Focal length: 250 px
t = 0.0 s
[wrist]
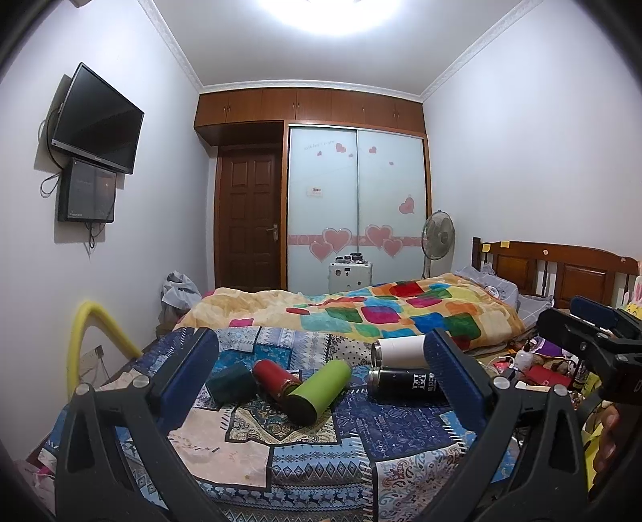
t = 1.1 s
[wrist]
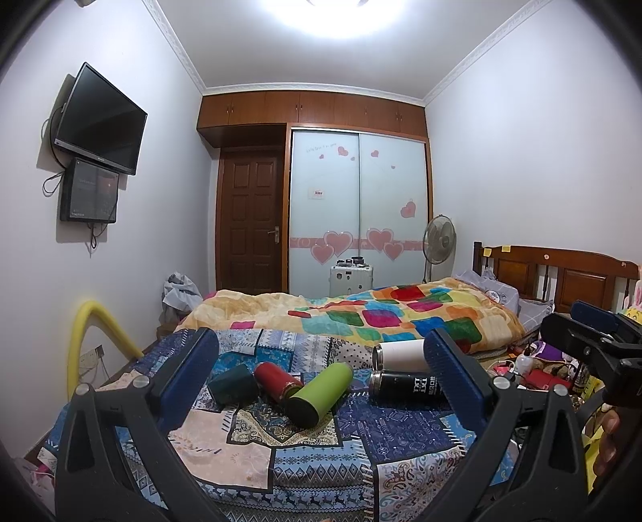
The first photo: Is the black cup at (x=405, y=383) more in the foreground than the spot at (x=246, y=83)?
yes
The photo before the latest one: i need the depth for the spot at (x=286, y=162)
2.279 m
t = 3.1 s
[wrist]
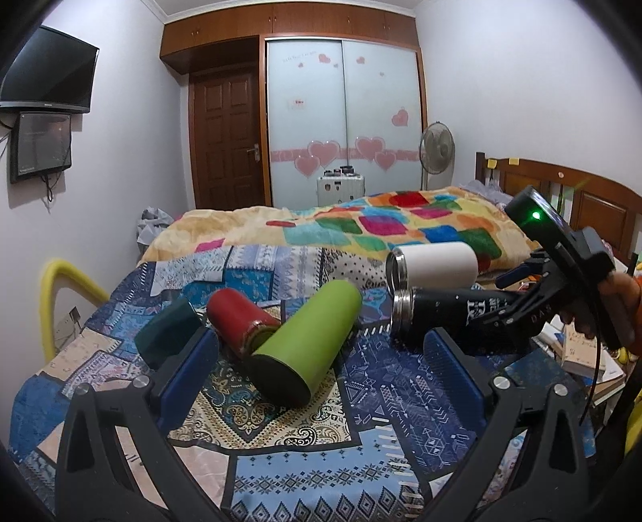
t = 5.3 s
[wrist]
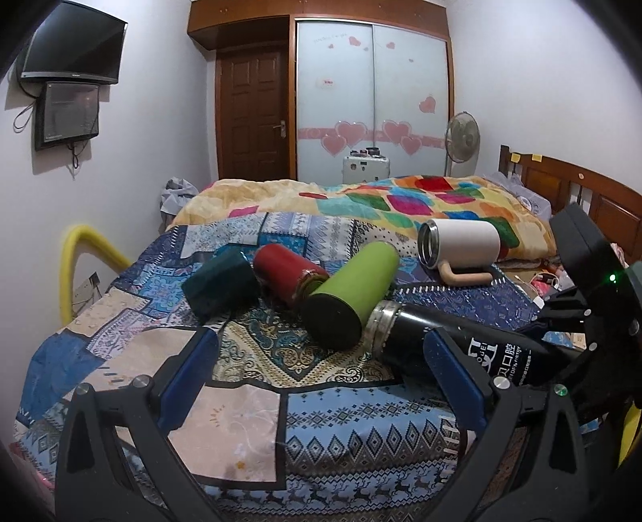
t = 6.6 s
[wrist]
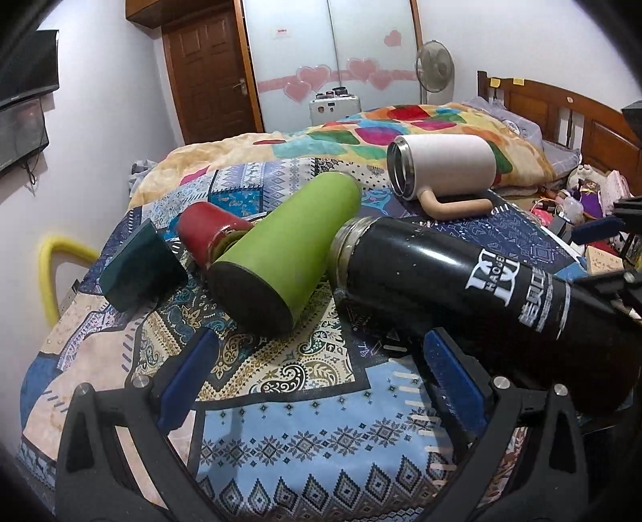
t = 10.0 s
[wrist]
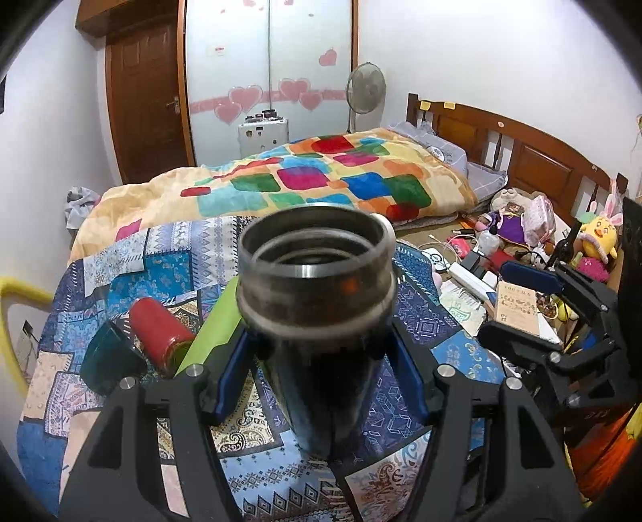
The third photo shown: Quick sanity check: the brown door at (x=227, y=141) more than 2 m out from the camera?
yes
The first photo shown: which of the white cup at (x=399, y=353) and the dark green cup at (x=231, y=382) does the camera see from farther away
the white cup
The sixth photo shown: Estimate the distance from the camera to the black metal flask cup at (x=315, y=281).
0.069 m
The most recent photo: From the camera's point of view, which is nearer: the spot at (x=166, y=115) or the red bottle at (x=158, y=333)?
the red bottle at (x=158, y=333)
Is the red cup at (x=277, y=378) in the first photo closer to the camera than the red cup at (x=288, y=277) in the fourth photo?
no
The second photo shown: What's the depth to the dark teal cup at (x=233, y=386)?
0.390 m
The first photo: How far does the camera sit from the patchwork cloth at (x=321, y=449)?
0.280 m
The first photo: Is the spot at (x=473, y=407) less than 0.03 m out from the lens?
no
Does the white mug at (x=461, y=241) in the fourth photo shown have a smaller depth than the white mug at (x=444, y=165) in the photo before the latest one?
no
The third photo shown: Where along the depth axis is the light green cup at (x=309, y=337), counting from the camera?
0.214 m
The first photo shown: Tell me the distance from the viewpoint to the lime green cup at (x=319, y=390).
0.375 m
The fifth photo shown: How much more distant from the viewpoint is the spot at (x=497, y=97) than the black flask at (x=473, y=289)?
0.901 m
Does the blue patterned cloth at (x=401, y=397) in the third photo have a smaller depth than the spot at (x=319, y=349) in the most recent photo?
no
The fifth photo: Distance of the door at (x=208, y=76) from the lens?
1.856 m
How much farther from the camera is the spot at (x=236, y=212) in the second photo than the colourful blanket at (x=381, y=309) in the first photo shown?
1.825 m
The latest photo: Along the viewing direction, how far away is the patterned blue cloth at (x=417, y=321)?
0.305 m
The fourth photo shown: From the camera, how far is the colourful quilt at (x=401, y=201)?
0.864 m
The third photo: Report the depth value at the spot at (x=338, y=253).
0.621 m
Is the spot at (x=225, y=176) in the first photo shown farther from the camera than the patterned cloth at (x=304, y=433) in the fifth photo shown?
yes
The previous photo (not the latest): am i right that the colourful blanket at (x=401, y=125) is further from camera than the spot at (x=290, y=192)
yes
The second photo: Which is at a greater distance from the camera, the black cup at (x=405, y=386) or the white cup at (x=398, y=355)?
the white cup
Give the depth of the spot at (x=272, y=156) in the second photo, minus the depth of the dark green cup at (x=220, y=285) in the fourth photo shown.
2.604 m
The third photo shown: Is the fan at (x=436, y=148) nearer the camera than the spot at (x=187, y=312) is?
no
